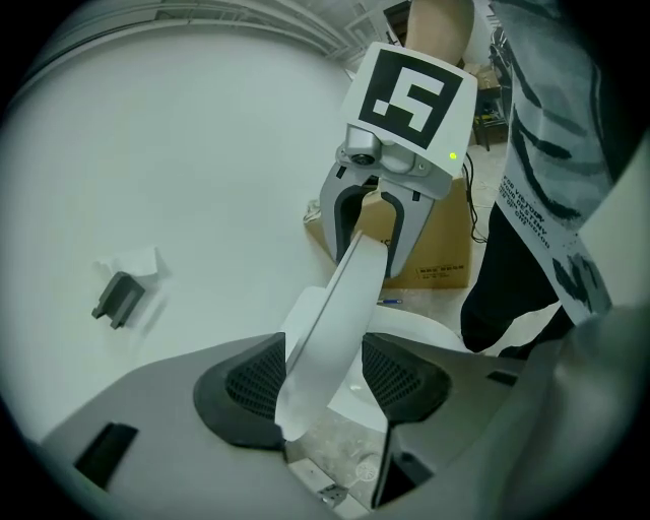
> How far is point column 326, row 131 from where the picture was taken in cm?
119.9 cm.
> Using depth, how far is point column 392, row 295 from point column 242, row 272 in cm?
90.6 cm.
> Need depth of point column 415, row 184 from the camera. (Unit: cm)
11.1 cm.
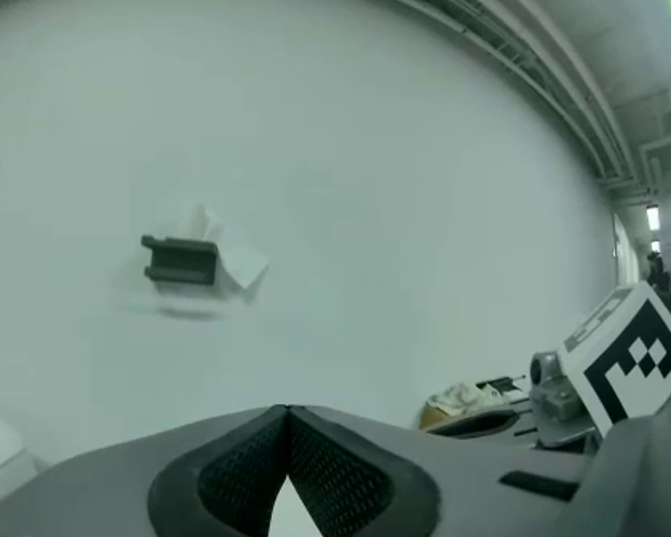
> How far is point column 449, row 115 from where the picture was taken in cm?
98.0 cm.
> Using depth, how far is point column 87, row 328 from point column 476, row 205 in cm?
143.0 cm.
> Need depth of point column 334, row 315 from the camera. (Unit: cm)
69.6 cm.
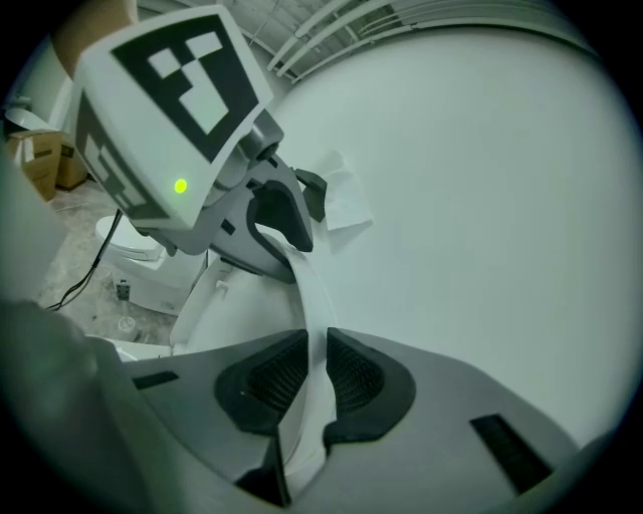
> How far is point column 404, row 130 from where the picture was taken in cm?
30.3 cm.
> Using depth, how far is point column 416, row 226 from point column 404, row 130 in cm?
28.5 cm.
> Need depth of point column 234, row 249 from the camera. (Unit: cm)
8.4 cm.
